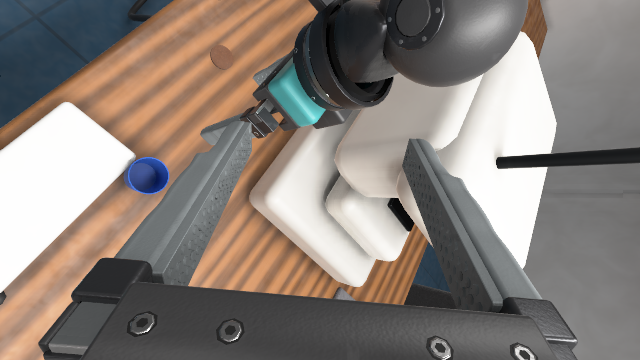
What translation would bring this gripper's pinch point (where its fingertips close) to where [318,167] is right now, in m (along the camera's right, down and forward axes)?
(-0.008, -0.012, 0.617)

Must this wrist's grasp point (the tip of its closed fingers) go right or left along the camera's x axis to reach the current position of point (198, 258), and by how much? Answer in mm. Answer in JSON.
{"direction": "left", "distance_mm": 44}

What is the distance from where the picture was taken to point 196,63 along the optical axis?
0.71m

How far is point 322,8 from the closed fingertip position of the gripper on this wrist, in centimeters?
8.8

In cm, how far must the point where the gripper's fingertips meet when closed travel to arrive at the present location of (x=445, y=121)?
42.9

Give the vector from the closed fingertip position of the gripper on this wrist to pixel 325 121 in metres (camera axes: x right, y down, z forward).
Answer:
(0.000, -0.028, 0.088)

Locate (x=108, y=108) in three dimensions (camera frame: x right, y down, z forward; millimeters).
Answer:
(-402, -136, 602)

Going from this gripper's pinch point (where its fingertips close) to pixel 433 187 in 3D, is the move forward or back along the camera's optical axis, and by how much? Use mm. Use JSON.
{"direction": "back", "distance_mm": 43}

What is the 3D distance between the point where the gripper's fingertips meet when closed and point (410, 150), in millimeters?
42

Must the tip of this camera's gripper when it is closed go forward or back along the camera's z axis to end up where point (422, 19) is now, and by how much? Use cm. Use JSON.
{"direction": "back", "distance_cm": 2.9}

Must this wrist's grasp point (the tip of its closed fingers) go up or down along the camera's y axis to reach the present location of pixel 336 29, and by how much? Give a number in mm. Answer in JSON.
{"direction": "up", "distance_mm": 66}

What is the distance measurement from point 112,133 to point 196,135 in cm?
15.9

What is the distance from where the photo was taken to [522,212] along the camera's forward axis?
573 mm

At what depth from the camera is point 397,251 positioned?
32.45 inches

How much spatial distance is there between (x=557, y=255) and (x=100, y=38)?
4.12 m

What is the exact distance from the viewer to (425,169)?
0.445 ft

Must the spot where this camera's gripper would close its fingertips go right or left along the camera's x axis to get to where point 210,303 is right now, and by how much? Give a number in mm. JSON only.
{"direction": "left", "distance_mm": 25}

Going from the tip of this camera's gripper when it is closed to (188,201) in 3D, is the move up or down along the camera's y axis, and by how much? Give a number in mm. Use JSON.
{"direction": "down", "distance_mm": 25}

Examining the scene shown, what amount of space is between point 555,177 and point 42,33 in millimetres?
4420

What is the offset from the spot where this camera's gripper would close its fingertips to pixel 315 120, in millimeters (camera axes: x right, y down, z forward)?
(-8, -23, 55)
